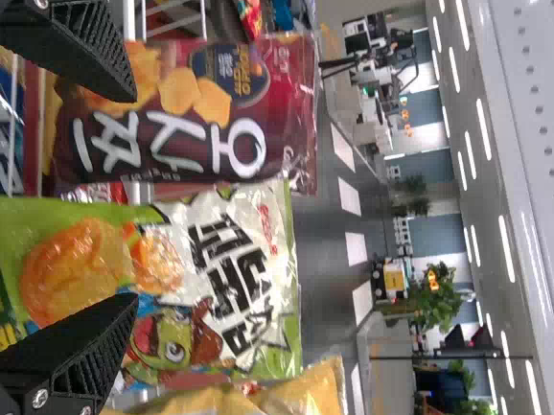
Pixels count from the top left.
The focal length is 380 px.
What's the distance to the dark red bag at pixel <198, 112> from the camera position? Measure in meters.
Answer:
0.309 meters
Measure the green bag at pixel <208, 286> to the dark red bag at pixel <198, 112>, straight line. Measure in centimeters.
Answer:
14.0 centimeters
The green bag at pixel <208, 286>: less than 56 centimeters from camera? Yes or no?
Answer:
Yes
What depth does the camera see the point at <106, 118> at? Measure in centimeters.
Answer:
29.5 centimeters
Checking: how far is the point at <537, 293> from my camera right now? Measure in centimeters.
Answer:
25.3 centimeters
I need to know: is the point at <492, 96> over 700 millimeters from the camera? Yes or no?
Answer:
No
